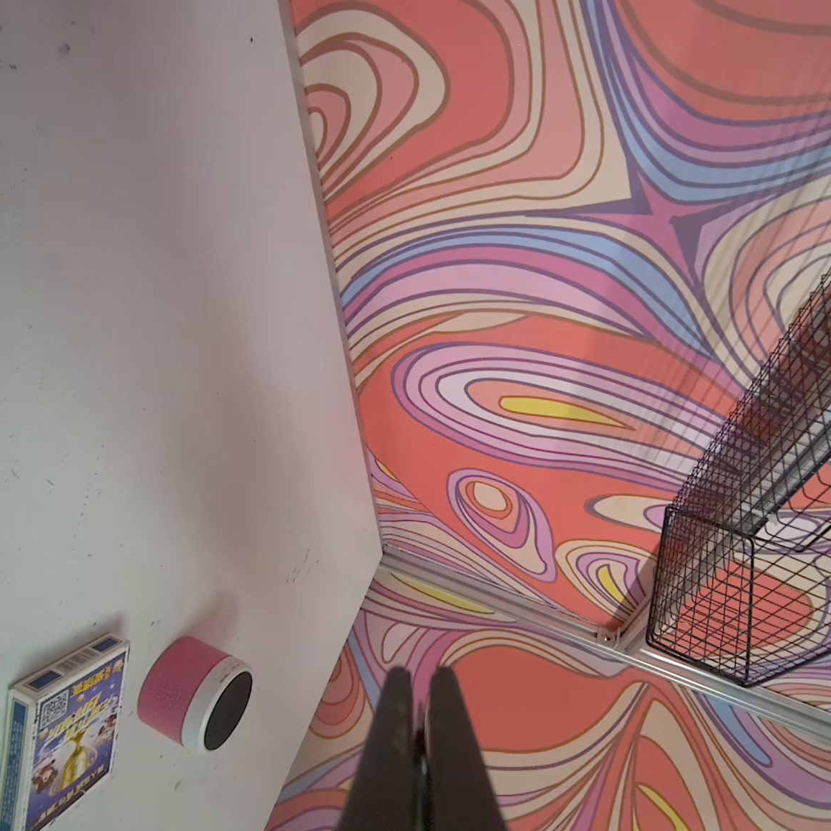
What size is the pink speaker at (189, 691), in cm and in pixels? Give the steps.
True size ≈ 7.7 cm
Endpoints: (149, 671), (241, 717)
Apparent size = sqrt((241 - 149)^2 + (717 - 671)^2) = 103 px
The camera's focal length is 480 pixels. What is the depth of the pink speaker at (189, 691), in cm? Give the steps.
Distance = focal length * true size / apparent size = 480 * 7.7 / 103 = 35.9 cm
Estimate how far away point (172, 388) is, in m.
0.309
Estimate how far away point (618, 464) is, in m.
0.571
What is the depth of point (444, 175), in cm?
40.1
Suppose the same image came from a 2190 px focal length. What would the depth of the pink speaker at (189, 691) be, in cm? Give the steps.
Distance = focal length * true size / apparent size = 2190 * 7.7 / 103 = 163.7 cm
